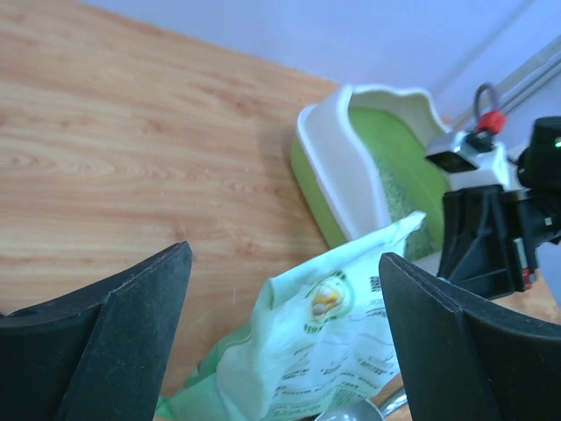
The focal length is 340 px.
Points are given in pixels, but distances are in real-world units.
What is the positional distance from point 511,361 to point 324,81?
771 mm

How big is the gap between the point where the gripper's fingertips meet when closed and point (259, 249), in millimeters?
324

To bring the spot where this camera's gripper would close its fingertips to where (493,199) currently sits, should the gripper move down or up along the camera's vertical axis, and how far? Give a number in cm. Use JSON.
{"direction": "up", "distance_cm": 3.1}

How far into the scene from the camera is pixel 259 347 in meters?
0.219

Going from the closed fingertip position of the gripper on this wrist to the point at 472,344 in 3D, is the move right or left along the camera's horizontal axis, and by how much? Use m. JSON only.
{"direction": "right", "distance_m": 0.042}

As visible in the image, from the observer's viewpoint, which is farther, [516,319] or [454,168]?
[454,168]

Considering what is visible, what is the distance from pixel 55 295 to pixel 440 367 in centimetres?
37.2

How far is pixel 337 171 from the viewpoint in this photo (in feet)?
1.504

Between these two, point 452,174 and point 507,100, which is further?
point 507,100

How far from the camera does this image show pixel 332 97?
1.560ft

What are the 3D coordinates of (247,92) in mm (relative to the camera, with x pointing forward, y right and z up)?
(626, -70, 222)

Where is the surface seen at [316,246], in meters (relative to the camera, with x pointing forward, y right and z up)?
(0.516, 0.045, -0.048)

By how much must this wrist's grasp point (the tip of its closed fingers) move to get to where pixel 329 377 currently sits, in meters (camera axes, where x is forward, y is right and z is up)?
(0.136, 0.037, -0.119)

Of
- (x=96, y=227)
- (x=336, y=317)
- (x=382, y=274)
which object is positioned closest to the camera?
(x=382, y=274)

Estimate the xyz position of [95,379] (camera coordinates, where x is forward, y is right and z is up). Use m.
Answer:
(0.077, -0.043, -0.038)

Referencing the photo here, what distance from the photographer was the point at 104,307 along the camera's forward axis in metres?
0.081

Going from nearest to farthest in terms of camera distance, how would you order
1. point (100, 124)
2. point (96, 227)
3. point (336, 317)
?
point (336, 317), point (96, 227), point (100, 124)

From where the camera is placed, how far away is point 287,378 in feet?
0.840

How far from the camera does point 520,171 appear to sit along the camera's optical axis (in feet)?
1.132

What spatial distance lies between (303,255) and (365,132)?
0.297 meters

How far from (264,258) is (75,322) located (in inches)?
15.68

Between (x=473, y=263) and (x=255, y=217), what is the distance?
285 mm

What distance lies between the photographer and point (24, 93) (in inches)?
17.07

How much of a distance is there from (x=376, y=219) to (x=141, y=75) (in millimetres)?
422

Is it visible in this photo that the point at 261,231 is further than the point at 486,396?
Yes

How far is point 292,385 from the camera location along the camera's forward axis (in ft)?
0.876

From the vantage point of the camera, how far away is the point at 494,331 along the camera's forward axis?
67 mm
